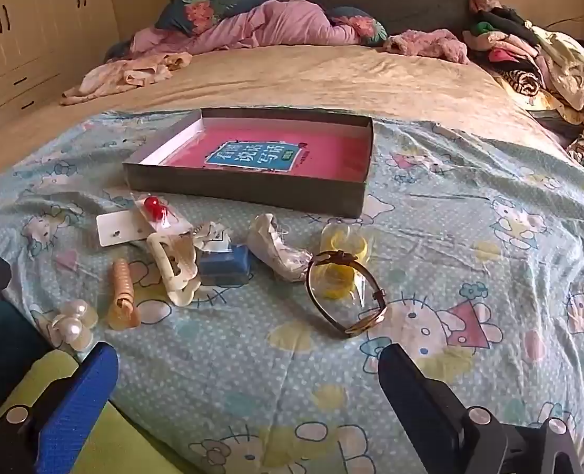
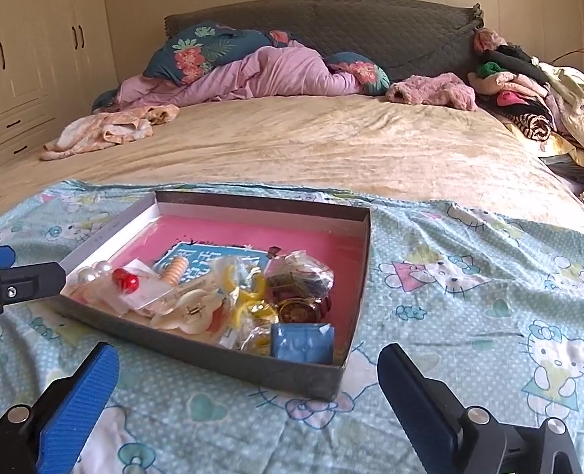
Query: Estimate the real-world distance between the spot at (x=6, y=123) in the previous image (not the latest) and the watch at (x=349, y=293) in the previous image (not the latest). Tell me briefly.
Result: Looks like 246 centimeters.
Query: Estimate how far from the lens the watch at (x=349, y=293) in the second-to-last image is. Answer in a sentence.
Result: It's about 27 centimeters away.
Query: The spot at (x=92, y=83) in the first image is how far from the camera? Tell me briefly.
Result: Close to 95 centimeters.
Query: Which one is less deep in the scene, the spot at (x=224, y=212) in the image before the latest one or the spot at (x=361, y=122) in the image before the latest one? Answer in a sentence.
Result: The closer one is the spot at (x=224, y=212) in the image before the latest one.
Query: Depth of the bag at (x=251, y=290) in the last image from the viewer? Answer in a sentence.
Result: The bag at (x=251, y=290) in the last image sits about 25 centimeters away.
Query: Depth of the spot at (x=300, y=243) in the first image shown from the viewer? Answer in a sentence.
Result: The depth is 31 centimeters.
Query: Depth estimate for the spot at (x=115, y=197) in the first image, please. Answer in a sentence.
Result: It's roughly 38 centimeters from the lens.
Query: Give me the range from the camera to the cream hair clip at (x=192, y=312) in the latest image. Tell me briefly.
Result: Depth: 25 centimeters.
